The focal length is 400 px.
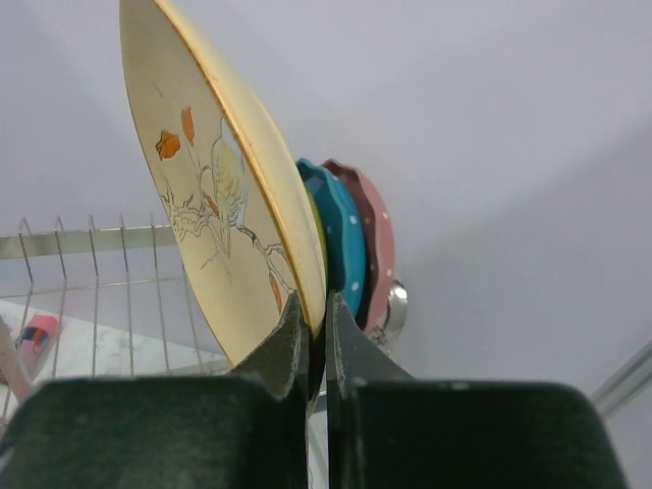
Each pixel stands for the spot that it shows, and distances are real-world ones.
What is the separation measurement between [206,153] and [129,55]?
0.202 feet

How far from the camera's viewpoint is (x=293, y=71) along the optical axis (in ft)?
1.489

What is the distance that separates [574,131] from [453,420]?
0.521m

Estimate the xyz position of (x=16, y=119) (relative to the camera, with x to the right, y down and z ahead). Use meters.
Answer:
(-0.413, -0.169, 0.529)

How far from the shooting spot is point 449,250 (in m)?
0.561

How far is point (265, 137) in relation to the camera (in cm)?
12.1

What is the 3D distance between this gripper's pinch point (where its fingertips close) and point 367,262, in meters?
0.186

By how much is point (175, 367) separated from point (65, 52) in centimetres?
51.9

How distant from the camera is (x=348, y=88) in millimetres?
457

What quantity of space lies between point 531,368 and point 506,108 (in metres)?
0.451

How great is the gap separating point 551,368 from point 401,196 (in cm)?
41.5

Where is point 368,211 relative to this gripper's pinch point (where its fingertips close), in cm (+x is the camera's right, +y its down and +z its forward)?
(3.9, -4.9, 18.5)

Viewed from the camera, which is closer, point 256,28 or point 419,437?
point 419,437

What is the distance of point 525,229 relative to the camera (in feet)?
1.727

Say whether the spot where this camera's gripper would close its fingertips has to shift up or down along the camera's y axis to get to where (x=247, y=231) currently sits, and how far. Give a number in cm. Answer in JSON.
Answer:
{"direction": "up", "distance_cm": 2.7}

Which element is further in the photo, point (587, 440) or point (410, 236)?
point (410, 236)

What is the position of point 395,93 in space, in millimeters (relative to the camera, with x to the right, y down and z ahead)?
(82, -174, 454)

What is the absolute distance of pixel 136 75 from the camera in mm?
208

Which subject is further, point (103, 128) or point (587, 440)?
point (103, 128)

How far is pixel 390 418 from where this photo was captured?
32mm

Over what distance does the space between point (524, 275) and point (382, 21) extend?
0.388m

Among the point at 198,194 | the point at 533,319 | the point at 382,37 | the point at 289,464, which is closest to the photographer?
the point at 289,464

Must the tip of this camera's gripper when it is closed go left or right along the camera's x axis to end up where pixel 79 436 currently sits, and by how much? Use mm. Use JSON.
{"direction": "left", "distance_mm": 18}

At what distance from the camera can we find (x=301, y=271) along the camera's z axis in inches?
4.56

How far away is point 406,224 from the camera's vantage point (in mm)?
547

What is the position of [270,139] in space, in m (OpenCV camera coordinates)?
(-0.017, -0.033, 0.123)

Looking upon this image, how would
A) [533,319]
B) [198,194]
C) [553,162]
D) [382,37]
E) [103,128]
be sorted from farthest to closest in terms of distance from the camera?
[533,319]
[103,128]
[553,162]
[382,37]
[198,194]
